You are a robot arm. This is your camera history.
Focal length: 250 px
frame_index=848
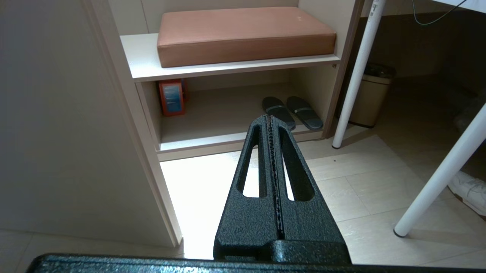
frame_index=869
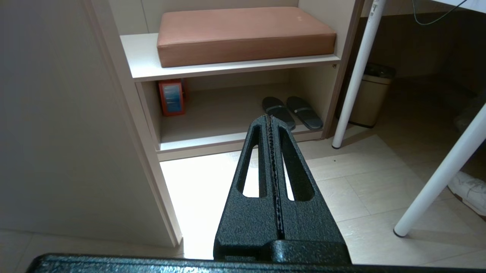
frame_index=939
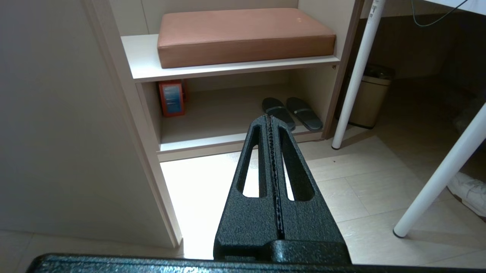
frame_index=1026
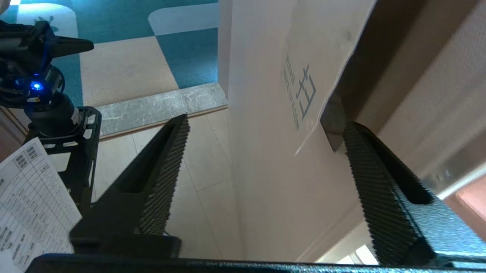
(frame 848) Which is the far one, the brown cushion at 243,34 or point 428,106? point 428,106
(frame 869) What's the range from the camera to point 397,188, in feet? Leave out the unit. 3.4
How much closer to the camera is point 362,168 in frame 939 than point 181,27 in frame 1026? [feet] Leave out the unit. 3.5
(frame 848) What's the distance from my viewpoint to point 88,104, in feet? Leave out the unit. 1.6
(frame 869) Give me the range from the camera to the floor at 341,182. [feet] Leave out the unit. 3.5
